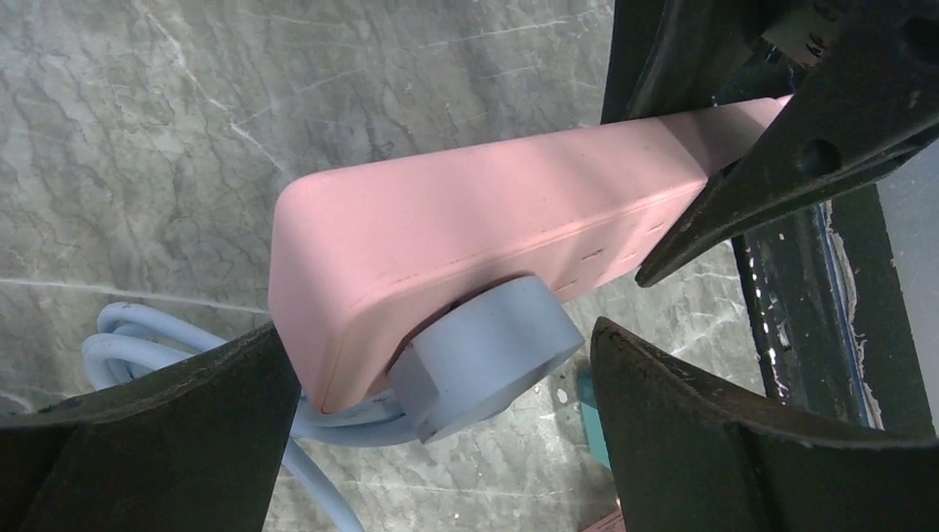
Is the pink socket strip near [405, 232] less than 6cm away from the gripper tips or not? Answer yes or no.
No
